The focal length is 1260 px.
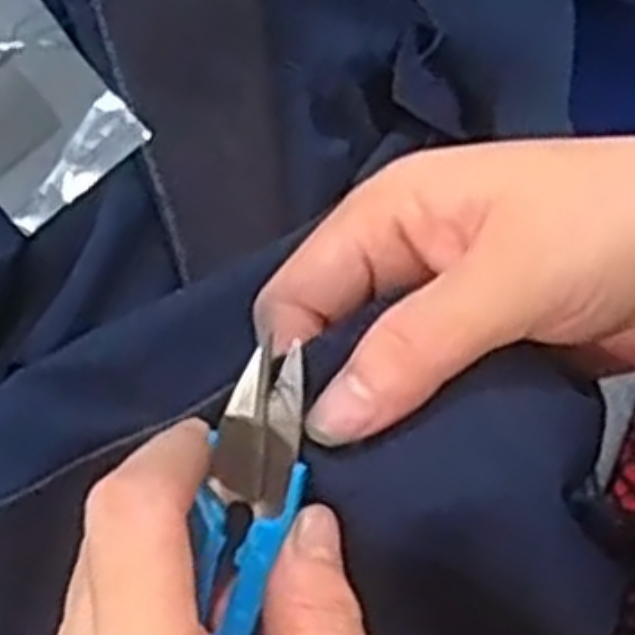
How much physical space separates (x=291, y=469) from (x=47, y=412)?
0.447 ft

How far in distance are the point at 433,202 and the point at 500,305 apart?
34mm

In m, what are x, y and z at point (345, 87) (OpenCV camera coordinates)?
(0.010, -0.085, 0.469)

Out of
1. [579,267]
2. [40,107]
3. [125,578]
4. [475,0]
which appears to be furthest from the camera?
[475,0]

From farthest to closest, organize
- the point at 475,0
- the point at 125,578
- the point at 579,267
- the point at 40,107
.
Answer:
the point at 475,0, the point at 40,107, the point at 579,267, the point at 125,578

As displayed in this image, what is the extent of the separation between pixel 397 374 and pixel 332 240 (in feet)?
0.13

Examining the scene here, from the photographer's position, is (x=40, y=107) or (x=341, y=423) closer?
(x=341, y=423)

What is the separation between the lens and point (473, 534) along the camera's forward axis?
0.948ft

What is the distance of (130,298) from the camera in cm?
42.7

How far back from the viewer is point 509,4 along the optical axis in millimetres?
538

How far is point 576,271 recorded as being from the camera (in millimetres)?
277

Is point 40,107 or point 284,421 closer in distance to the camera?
point 284,421

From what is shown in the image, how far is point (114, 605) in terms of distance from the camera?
24.3 centimetres

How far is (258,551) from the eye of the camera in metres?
0.28

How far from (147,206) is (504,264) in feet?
0.58

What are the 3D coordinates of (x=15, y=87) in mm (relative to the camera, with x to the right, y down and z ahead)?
(-98, -75, 405)

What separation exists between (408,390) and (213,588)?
67 millimetres

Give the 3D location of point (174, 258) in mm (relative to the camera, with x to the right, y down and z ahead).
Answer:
(-49, -20, 428)

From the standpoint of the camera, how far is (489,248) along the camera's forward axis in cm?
27.9

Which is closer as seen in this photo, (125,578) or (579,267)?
(125,578)

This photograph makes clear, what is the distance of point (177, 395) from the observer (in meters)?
0.41

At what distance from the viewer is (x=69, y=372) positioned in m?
0.40
